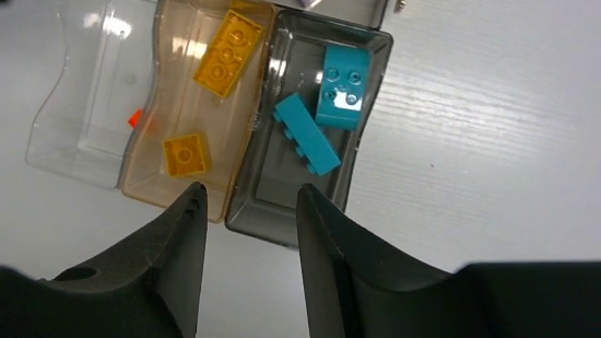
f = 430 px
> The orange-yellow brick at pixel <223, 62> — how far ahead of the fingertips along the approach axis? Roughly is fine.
Around 7 in forward.
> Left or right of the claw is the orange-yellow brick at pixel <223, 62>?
Pretty sure it's left.
